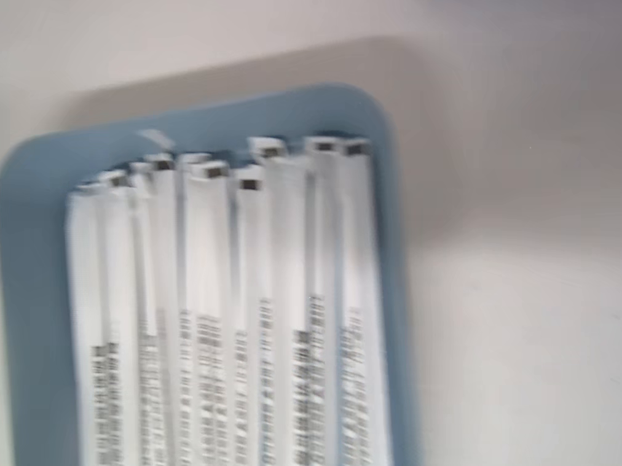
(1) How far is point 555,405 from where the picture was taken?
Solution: 0.181 m
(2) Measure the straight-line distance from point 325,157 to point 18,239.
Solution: 0.163 m
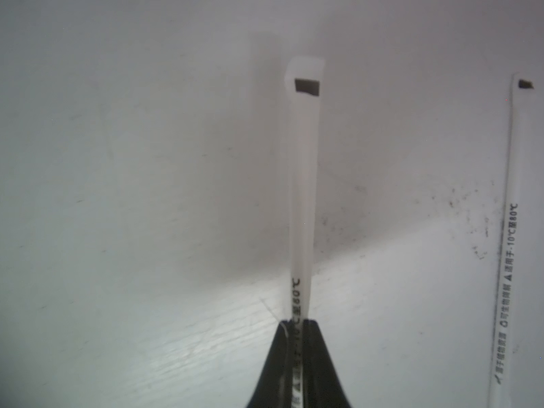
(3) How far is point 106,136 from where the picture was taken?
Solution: 0.113 m
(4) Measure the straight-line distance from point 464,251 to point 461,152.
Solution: 0.055 m
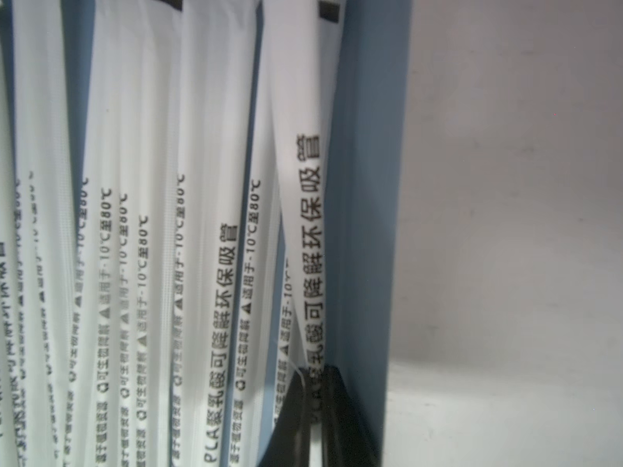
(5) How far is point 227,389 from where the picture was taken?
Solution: 0.103 m
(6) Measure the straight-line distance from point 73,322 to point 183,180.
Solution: 0.066 m
